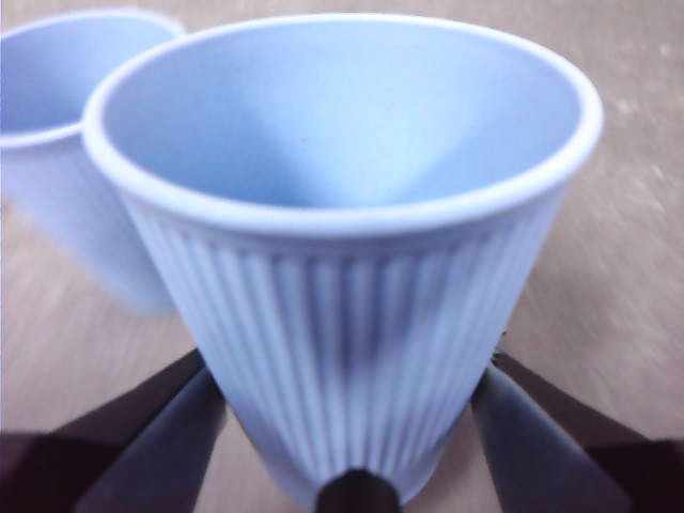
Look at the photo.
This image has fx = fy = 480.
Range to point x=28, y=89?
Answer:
roughly 0.179 m
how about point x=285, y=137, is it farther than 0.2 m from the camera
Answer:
no
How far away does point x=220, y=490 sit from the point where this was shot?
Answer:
roughly 0.174 m
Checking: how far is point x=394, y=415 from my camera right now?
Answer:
roughly 0.083 m
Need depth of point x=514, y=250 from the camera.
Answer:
roughly 0.064 m
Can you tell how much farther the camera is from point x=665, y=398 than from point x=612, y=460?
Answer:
roughly 0.111 m
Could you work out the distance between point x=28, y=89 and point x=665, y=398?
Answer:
roughly 0.265 m
